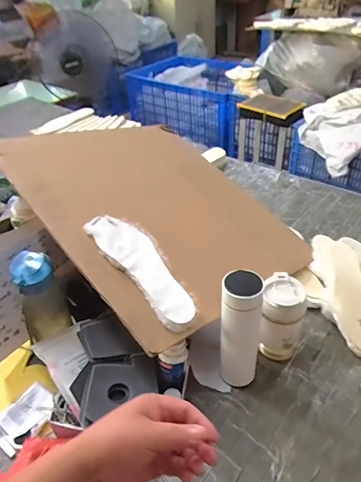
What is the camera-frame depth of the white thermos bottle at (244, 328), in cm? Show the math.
Opposite edges: (243, 269), (237, 387)
Real size across the view ≈ 20.0 cm
Apparent size = √((243 − 237)² + (387 − 269)²) = 118 px
Focal length ≈ 390 px
Distance = focal length × real size / apparent size = 390 × 20.0 / 118 = 66.1 cm
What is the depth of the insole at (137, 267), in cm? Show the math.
Opposite edges: (97, 216), (189, 323)
Real size across the view ≈ 24.6 cm
Apparent size = √((189 − 97)² + (323 − 216)²) = 141 px
Distance = focal length × real size / apparent size = 390 × 24.6 / 141 = 68.0 cm
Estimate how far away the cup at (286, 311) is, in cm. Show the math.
Opposite edges: (285, 272), (278, 361)
Real size across the view ≈ 16.7 cm
Apparent size = √((285 − 278)² + (361 − 272)²) = 89 px
Distance = focal length × real size / apparent size = 390 × 16.7 / 89 = 73.2 cm
